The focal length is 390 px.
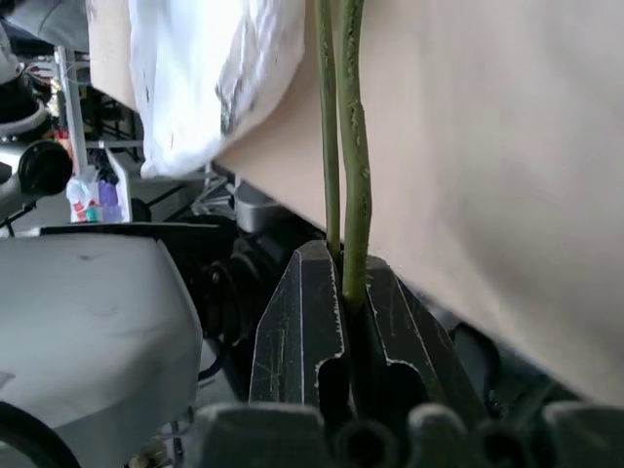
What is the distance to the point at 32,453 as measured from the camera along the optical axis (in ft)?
0.640

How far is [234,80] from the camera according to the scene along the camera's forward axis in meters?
0.135

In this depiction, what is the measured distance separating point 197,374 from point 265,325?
270 mm

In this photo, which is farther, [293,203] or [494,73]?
[293,203]

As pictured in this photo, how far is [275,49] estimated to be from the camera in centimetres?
13.0

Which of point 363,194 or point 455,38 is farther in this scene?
point 455,38

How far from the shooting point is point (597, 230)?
0.097 meters

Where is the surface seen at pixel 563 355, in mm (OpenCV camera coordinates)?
(73, 35, 108)

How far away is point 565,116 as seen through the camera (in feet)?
0.322

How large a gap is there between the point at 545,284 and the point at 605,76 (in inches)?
2.16

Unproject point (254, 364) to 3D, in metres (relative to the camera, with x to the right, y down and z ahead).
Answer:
(-0.008, 0.021, 0.061)

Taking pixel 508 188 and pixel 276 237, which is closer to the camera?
pixel 508 188

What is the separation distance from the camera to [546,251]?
107mm

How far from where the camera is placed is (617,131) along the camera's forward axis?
9.1 cm

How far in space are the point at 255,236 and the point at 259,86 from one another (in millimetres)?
298

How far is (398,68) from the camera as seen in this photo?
134mm

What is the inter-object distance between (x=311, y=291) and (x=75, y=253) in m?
0.314

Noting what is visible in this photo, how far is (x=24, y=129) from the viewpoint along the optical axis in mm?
429

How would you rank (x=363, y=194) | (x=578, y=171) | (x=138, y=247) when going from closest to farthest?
(x=363, y=194), (x=578, y=171), (x=138, y=247)

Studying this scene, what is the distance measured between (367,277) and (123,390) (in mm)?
225

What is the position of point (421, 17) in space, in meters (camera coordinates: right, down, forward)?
(0.037, -0.069, 0.123)

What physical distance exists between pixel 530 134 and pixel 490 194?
2.0cm

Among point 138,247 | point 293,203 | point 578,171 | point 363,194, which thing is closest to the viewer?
point 363,194
